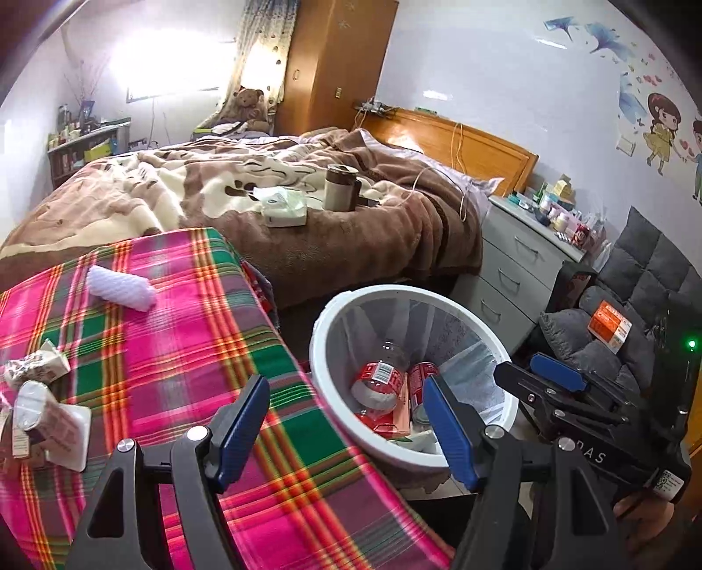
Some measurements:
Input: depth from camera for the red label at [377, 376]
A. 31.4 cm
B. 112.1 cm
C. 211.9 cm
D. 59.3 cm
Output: A. 31.4 cm
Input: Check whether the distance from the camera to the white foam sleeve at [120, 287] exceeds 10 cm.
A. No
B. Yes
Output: B. Yes
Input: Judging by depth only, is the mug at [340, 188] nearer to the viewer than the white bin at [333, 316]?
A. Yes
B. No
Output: B. No
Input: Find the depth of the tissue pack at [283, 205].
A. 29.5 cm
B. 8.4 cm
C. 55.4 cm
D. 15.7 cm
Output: C. 55.4 cm
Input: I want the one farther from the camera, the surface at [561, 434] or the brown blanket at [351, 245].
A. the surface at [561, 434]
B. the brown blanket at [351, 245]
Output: B. the brown blanket at [351, 245]
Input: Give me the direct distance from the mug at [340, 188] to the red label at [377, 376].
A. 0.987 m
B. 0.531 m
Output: B. 0.531 m
